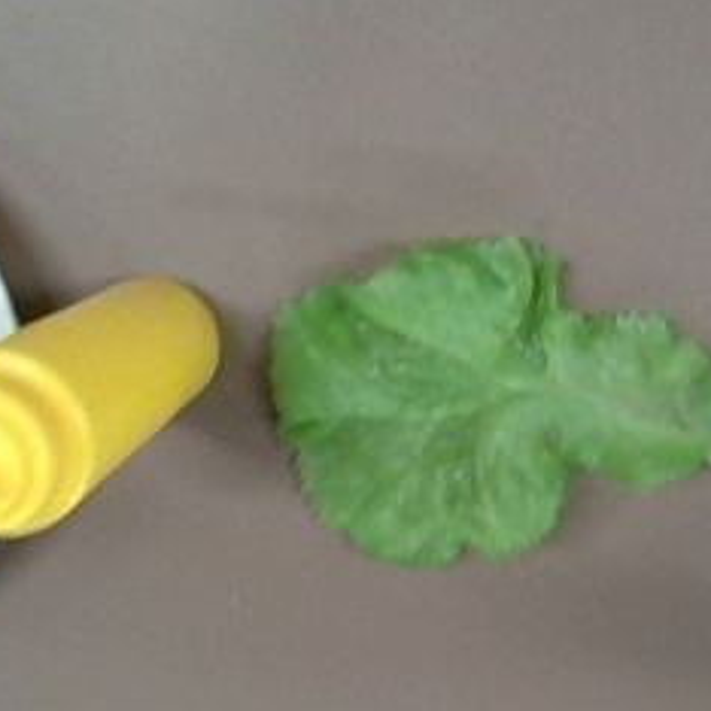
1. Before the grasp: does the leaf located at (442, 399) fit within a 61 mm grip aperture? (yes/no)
no
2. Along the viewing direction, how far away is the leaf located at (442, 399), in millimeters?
408
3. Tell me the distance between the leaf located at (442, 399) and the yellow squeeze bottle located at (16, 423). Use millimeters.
166
